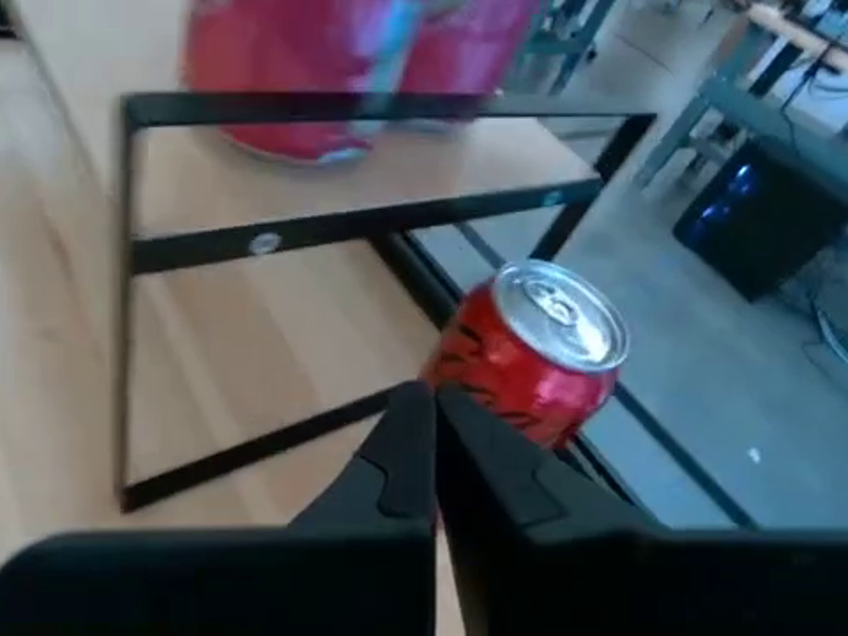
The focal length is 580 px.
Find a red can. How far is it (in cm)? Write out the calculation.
Pixel: (534, 361)
Opposite edges: (459, 304), (611, 390)
Size in pixels = √((611 − 459)² + (390 − 304)²) = 175 px
True size ≈ 6.2 cm
Distance from the camera = focal length × true size / size in pixels = 580 × 6.2 / 175 = 20.5 cm
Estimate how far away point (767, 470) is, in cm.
171.1
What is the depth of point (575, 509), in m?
0.062
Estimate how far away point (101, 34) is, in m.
0.192
